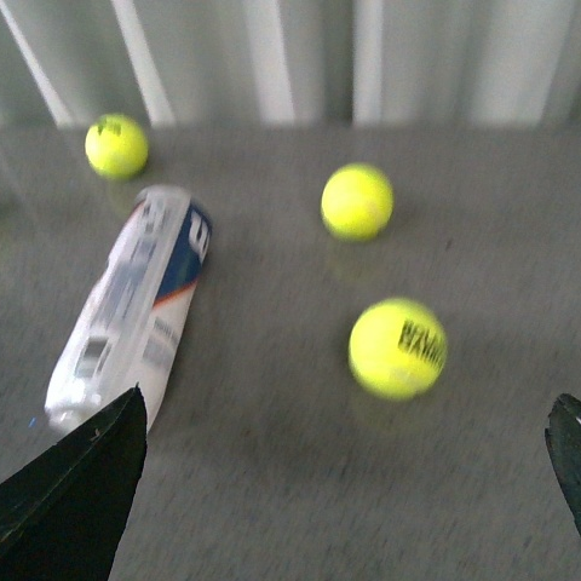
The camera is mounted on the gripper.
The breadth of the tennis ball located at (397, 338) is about 0.07 m.
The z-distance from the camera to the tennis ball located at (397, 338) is 0.32 m.
